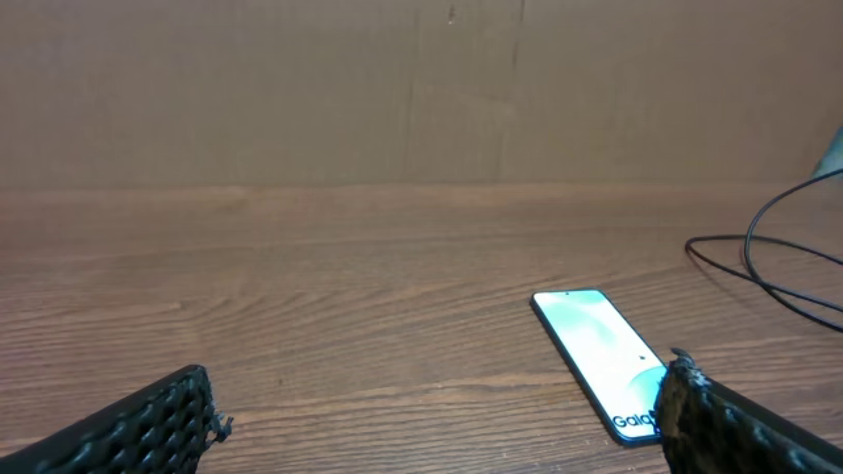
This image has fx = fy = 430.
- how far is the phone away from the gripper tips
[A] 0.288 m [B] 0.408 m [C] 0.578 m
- [A]
